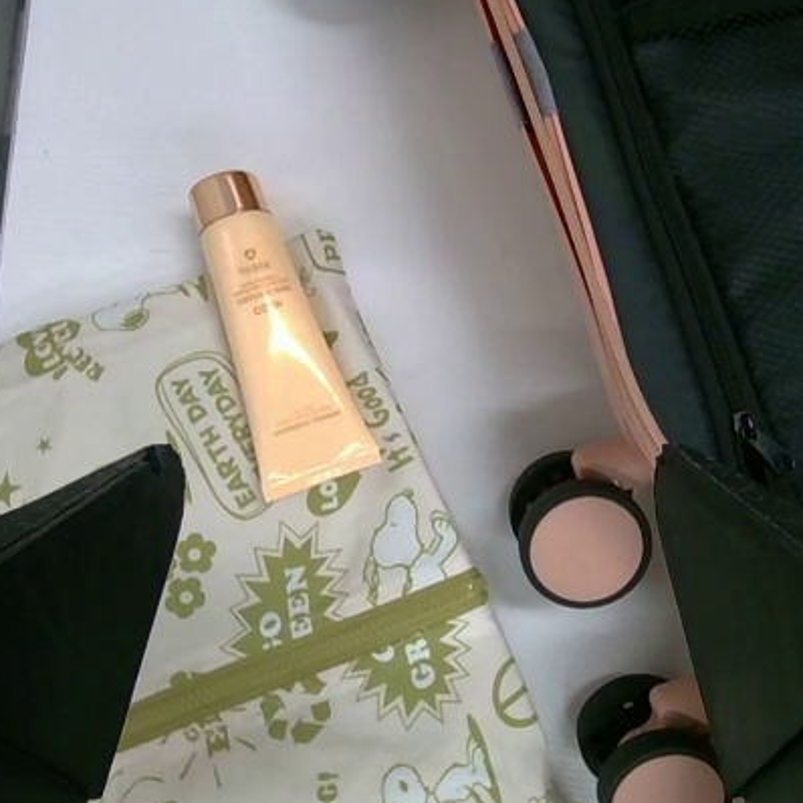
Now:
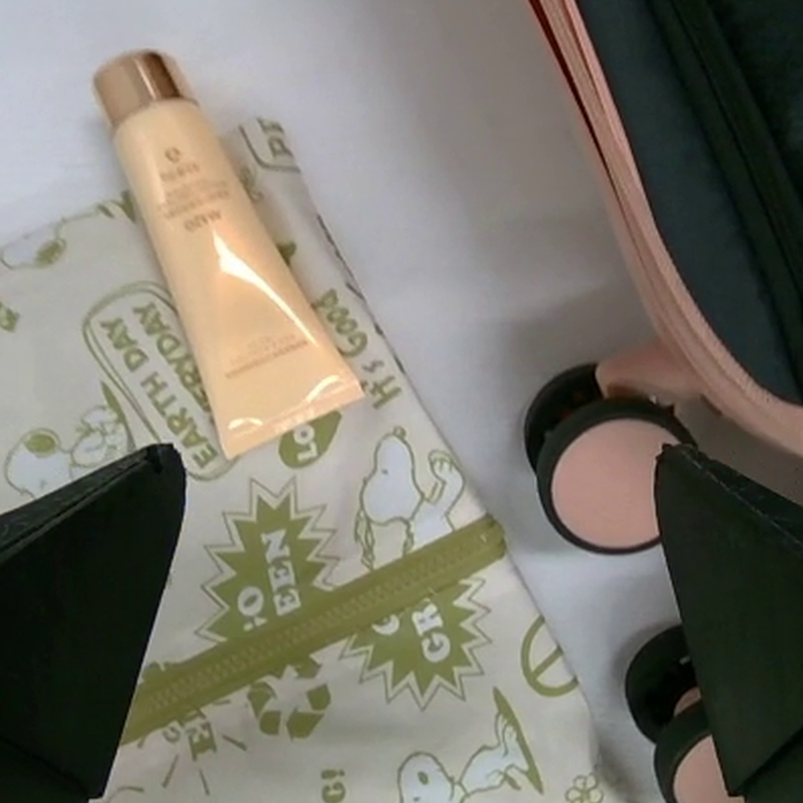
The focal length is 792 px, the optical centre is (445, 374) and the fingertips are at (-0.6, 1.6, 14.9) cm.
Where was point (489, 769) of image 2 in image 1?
[459, 784]
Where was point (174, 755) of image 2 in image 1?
[192, 752]
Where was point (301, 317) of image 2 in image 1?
[337, 392]
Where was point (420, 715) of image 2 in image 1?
[405, 732]
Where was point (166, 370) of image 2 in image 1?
[221, 424]
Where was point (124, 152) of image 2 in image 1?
[209, 247]
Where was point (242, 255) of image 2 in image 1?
[296, 338]
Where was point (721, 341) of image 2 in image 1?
[667, 440]
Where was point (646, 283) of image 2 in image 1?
[614, 391]
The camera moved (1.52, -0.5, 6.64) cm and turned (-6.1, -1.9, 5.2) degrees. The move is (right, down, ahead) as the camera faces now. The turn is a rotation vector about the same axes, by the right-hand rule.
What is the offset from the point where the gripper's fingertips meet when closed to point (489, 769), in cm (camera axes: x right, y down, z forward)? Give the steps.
In image 1: (459, 784)
Lens distortion: small
With the camera's turn undone = (459, 784) rotated by (6.1, 1.9, -5.2) degrees = (516, 679)
Disparity in y = 679 - 769 = -90 px
Pixels from centre = 679 - 374 = 305 px
Depth = (focal length * move down - pixels from centre * move ahead) / disparity = (792 * (-0.5) - 305 * 6.64) / (-90) = (-396 - 2025.2) / (-90) = -2421.2 / (-90) = 26.9 cm
Right of the camera = (x - centre x) * depth / focal length = (489 - 445) * 26.9 / 792 = 1.5 cm
Down from the camera = (y - centre y) * depth / focal length = (769 - 374) * 26.9 / 792 = 13.4 cm
Offset = (right, down, depth) - fingertips = (1.5, 13.4, 26.9) - (-0.6, 1.6, 14.9) = (2.1, 11.8, 12.0) cm
Between the fingers? no
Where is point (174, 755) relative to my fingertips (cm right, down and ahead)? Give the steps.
In image 1: (192, 752)
Lens distortion: small
With the camera's turn undone = (192, 752) rotated by (6.1, 1.9, -5.2) degrees = (261, 669)
Disparity in x = 261 - 174 = 87 px
Pixels from centre = 261 - 445 = -184 px
Depth = (focal length * move right - pixels from centre * move ahead) / disparity = (792 * 1.52 - (-184) * 6.64) / 87 = (1203.84 - (-1221.76)) / 87 = 2425.6 / 87 = 27.9 cm
Right of the camera ≈ -9.6 cm
Down from the camera ≈ 13.5 cm
Offset = (right, down, depth) - fingertips = (-9.6, 13.5, 27.9) - (-0.6, 1.6, 14.9) = (-9.0, 11.9, 13.0) cm
Between the fingers? no
